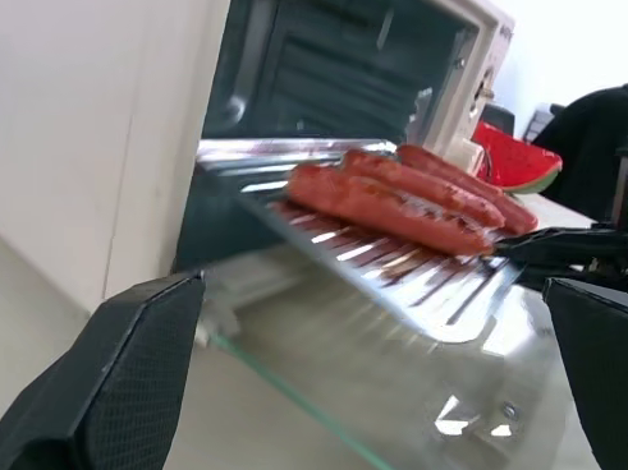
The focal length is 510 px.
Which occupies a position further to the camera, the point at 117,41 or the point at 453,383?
the point at 453,383

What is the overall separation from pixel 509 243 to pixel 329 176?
0.356ft

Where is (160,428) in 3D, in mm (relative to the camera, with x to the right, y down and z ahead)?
(-24, 30, 78)

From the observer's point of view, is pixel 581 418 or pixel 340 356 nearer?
pixel 581 418

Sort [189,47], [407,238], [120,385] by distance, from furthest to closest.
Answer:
[407,238] → [189,47] → [120,385]

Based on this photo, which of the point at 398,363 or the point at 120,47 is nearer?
the point at 120,47

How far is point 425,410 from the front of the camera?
0.24 meters

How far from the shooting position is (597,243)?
0.25 m

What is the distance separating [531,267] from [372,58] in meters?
0.25

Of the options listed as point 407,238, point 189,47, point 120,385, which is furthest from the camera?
point 407,238

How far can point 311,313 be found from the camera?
11.19 inches

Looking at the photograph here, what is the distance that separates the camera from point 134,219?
0.643 feet

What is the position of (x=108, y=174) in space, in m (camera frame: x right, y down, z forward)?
(-0.079, -0.023, 0.199)

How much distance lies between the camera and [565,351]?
92 millimetres

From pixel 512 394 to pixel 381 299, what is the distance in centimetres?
13.7

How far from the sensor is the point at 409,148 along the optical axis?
1.070 ft

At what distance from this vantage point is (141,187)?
0.19 metres

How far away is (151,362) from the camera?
0.245 ft

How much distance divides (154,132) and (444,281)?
13.0 cm

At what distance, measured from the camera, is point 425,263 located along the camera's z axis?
0.23m

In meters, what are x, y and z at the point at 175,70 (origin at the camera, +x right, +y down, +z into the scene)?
(-0.045, -0.053, 0.168)

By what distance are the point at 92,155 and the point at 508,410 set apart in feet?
0.76

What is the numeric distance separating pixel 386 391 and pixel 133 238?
138mm
